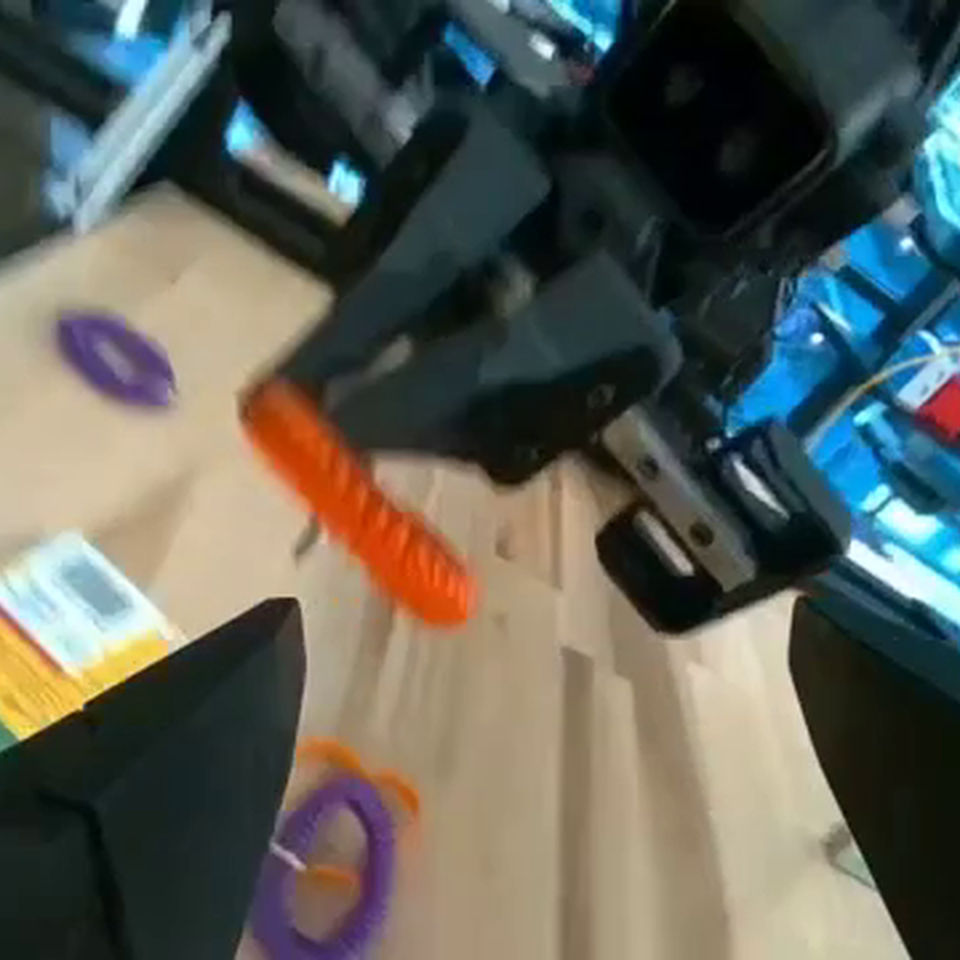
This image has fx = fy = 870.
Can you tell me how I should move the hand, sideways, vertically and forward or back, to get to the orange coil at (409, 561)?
Left: 0.8 inches; up: 0.1 inches; forward: 0.5 inches
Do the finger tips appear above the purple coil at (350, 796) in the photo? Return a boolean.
True
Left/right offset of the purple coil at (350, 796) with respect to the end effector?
Left: 2.1 inches
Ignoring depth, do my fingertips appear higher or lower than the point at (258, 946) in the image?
Higher
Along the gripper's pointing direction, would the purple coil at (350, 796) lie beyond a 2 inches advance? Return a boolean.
True
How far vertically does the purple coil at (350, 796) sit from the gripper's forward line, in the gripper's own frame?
Down: 5.3 inches
